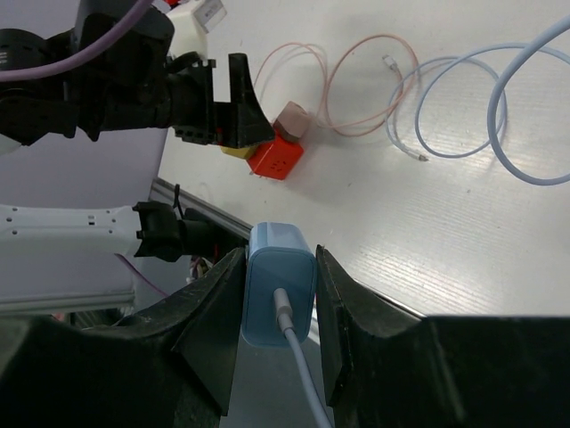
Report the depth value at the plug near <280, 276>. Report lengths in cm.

Approx. 13.5 cm.

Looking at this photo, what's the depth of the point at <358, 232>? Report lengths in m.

Approx. 0.439 m.

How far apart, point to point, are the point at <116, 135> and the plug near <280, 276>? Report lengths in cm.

Approx. 75.8 cm.

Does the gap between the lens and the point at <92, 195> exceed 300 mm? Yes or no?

Yes.

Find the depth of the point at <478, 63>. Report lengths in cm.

Approx. 35.6 cm.

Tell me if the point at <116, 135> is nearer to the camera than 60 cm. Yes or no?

No.

